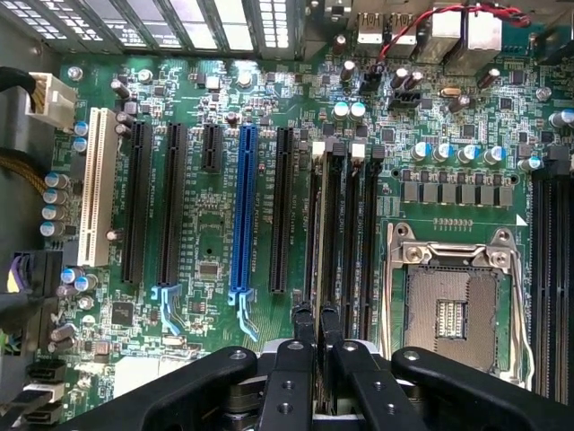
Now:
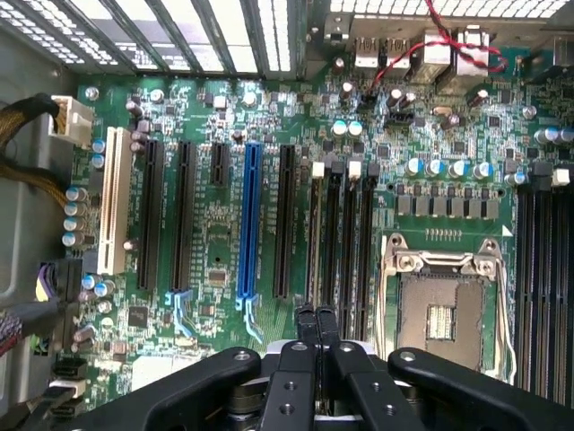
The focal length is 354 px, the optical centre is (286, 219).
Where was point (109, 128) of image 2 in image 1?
[93, 109]
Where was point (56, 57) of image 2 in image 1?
[34, 32]
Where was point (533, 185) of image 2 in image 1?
[549, 170]
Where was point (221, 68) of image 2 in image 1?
[214, 46]
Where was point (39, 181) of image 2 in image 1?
[15, 165]
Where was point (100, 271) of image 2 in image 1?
[80, 263]
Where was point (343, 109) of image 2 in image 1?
[345, 91]
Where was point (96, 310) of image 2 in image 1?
[77, 306]
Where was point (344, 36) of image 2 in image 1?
[347, 9]
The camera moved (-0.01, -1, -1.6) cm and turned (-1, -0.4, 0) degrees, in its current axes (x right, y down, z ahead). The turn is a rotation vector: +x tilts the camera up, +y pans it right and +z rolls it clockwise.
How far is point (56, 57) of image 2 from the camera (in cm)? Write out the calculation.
Match in image 1: (34, 32)
Lens distortion: small
With the camera's turn undone = (34, 32) rotated by (1, 0.4, 0) degrees = (35, 25)
Shift in y = 25 - 57 = -32 px
Pixels from centre = 25 - 219 = -194 px
Depth = (focal length · move down - pixels from centre · move ahead) / shift = (354 · (-1) - (-194) · (-1.6)) / (-32) = (-354 - 310.4) / (-32) = -664.4 / (-32) = 20.8 cm
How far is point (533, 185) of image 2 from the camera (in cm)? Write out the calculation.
Match in image 1: (549, 170)
Lens distortion: small
With the camera's turn undone = (549, 170) rotated by (1, 0.4, 0) degrees = (554, 163)
Shift in y = 163 - 185 = -22 px
Pixels from centre = 163 - 219 = -56 px
Depth = (focal length · move down - pixels from centre · move ahead) / shift = (354 · (-1) - (-56) · (-1.6)) / (-22) = (-354 - 89.6) / (-22) = -443.6 / (-22) = 20.2 cm
